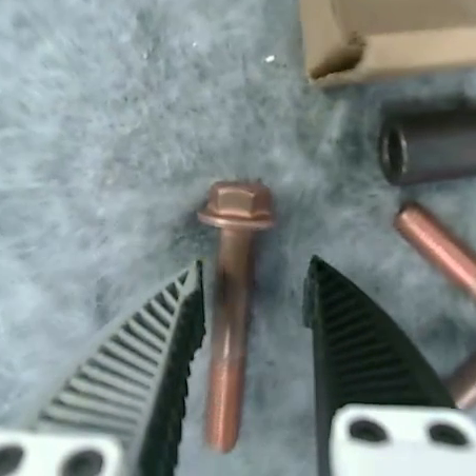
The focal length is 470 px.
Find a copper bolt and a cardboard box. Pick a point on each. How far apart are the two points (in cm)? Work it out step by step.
Copper bolt: at (230, 328), depth ~ 12.5 cm
Cardboard box: at (425, 45), depth ~ 9.0 cm
Gap in the image plane ~ 7.2 cm
Depth gap = 12.5 - 9.0 = 3.5 cm
Distance = sqrt(gap in the image plane**2 + depth gap**2) = sqrt(7.2**2 + 3.5**2) = 8.0 cm
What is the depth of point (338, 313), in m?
0.11
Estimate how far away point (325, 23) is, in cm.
10.0
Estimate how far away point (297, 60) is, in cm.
13.0
